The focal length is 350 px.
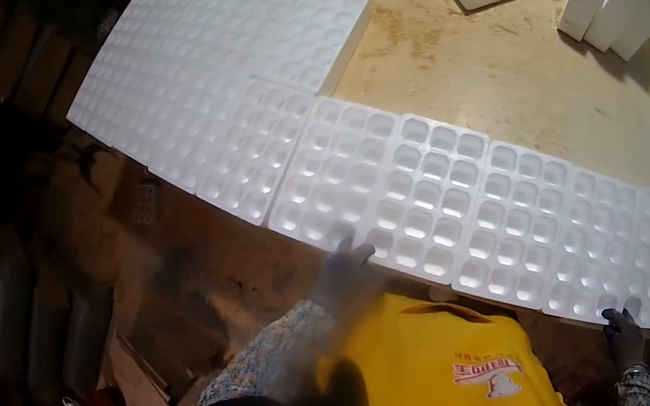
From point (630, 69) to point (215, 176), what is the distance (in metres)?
1.09

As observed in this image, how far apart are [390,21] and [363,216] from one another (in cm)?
50.9

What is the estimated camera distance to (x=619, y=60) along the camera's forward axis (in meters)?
0.60

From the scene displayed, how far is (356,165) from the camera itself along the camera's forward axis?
66.2 cm

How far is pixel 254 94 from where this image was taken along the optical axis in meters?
0.76

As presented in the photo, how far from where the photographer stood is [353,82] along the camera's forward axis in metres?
0.76

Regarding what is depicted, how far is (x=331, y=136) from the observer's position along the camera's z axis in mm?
694

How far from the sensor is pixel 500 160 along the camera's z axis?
61.4 centimetres

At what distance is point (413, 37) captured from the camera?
2.464 feet

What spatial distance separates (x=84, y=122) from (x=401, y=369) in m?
1.12

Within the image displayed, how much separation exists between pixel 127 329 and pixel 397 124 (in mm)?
1715

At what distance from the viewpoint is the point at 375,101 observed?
2.437ft

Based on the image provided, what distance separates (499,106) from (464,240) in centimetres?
32.6

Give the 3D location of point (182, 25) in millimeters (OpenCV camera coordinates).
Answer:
(-451, -517, 888)

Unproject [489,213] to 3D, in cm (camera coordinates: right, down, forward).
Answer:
(32.4, 2.8, 63.5)

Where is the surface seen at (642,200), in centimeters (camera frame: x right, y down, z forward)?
(65.1, 2.5, 49.5)

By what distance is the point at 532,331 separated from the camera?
1214 mm

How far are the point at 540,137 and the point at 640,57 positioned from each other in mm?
466
